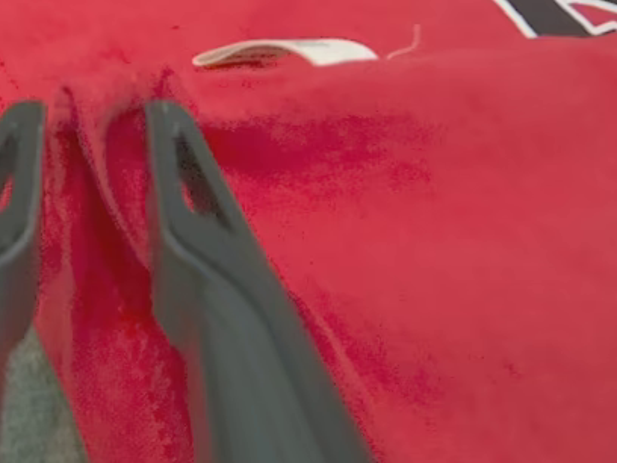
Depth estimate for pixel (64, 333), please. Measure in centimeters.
About 11.5 centimeters from the camera.
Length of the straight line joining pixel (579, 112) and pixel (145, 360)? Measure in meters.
Around 0.106 meters, point to point.
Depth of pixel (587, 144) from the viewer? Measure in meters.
It's about 0.172 meters away.
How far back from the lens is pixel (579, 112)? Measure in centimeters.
It's about 17.2 centimeters away.
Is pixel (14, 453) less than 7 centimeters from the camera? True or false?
false
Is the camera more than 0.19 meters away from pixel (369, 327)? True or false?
false
